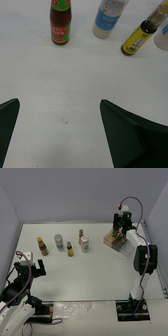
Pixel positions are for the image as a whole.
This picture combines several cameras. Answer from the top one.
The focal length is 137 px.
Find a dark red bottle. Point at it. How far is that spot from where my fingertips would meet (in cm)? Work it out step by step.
Where the fingertips would meet: pixel (59, 102), depth ≈ 14.9 cm
Dark red bottle: pixel (60, 24), depth ≈ 30.6 cm
Forward = object depth - fingertip depth = 30.6 - 14.9 = 15.7 cm
Right of the fingertips ≈ -0.2 cm
Down from the fingertips ≈ -15.6 cm
Distance = √(forward² + right² + down²) = √(15.7² + (-0.2)² + (-15.6)²) = 22.1 cm
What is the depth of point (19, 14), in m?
0.42
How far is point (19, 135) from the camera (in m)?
0.33
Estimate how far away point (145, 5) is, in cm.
44.4
